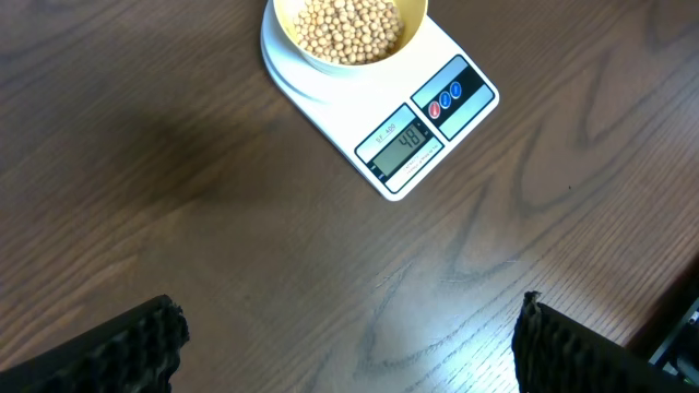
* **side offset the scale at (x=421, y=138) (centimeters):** right 6.4
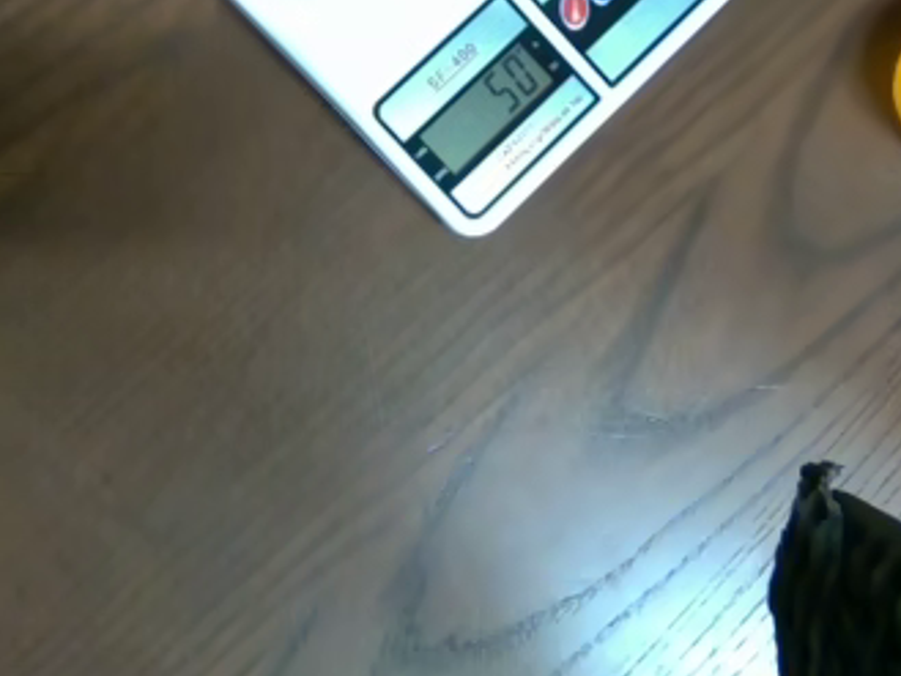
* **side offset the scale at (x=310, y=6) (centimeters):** left 2.1
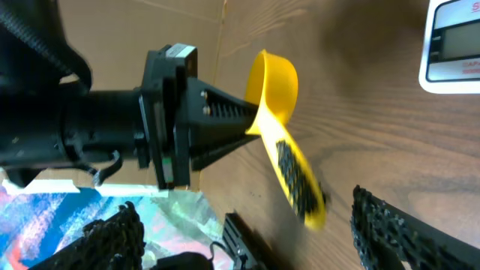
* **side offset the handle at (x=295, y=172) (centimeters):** right 2.5
